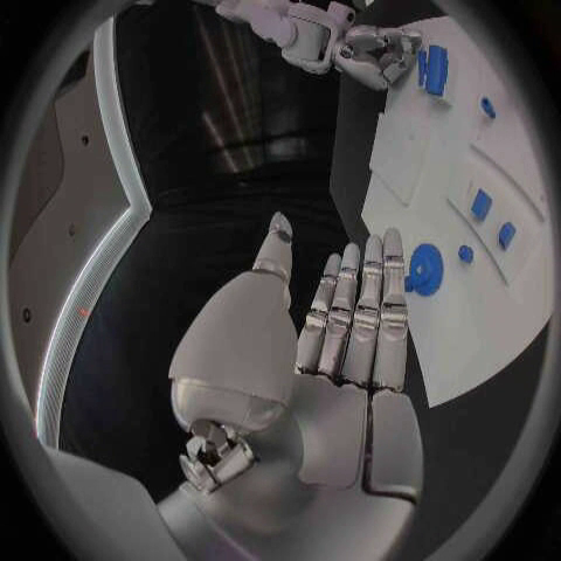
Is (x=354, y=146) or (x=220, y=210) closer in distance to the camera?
(x=354, y=146)

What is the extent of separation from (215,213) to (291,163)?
70.5cm

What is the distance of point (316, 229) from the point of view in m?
1.07

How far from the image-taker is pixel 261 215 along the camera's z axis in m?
1.18

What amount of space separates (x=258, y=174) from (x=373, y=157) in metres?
1.10

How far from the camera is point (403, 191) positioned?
0.18 m

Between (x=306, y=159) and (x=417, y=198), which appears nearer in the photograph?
(x=417, y=198)

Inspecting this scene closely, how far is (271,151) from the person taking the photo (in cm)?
101.6

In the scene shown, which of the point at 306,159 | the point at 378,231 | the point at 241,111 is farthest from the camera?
the point at 306,159

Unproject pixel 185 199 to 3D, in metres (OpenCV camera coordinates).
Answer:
(-0.965, -0.651, 1.328)

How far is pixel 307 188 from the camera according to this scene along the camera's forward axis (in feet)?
4.02

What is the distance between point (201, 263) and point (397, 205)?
3.540 feet

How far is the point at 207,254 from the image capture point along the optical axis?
1.03 metres

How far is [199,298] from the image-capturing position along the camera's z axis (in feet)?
2.85

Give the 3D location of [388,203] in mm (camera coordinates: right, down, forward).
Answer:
(179, -105, 225)

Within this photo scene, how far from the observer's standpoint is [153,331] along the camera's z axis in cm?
77.8

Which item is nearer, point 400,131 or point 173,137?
point 400,131

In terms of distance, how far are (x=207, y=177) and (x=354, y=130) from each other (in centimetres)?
128.5

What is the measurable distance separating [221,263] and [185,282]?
0.876 feet

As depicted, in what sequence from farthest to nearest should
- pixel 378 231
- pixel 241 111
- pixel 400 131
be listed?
pixel 241 111
pixel 378 231
pixel 400 131

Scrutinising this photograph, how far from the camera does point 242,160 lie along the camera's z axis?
1079 mm

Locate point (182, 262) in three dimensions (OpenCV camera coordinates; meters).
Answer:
(-0.720, -0.111, 1.014)

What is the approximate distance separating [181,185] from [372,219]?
159.6 centimetres
